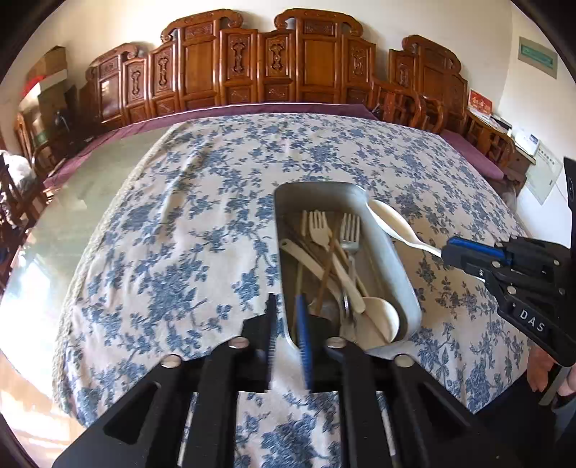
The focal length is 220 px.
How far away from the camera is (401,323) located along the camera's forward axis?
7.59 inches

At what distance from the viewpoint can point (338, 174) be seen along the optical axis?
39.2cm

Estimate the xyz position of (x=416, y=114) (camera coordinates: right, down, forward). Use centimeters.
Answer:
(52.9, -53.6, 68.1)

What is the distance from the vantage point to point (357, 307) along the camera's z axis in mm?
192

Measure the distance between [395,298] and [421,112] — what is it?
33.40 inches

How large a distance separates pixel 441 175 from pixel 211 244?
53.9 cm

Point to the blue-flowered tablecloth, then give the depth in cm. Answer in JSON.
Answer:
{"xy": [180, 234], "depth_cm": 28.8}

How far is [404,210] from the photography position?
13.19 inches

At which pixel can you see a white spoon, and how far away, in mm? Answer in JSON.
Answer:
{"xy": [378, 319], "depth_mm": 191}

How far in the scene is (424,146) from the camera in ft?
1.79

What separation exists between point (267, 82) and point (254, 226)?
1.16m

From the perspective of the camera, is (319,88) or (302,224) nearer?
(302,224)

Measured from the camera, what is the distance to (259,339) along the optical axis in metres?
0.09

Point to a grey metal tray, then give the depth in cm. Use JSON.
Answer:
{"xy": [391, 248], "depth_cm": 21.7}

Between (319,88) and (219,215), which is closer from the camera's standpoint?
(219,215)

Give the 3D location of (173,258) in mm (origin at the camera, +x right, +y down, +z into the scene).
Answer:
(-148, 18, 260)

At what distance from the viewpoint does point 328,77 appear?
101.1cm

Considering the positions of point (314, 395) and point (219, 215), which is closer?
point (314, 395)

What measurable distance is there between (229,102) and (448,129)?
1.53 meters

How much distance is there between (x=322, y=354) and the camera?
0.251 feet
